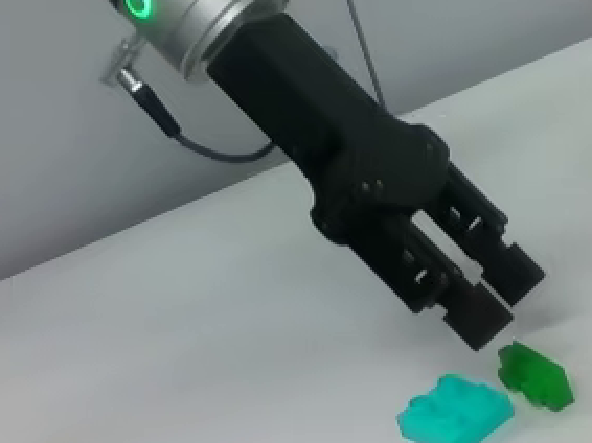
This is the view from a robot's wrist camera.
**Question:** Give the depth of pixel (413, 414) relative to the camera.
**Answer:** The camera depth at pixel (413, 414) is 51 cm.

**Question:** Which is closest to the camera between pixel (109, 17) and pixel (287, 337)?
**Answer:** The nearer to the camera, of pixel (109, 17) and pixel (287, 337), is pixel (287, 337).

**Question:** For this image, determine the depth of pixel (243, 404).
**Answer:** Pixel (243, 404) has a depth from the camera of 57 cm.

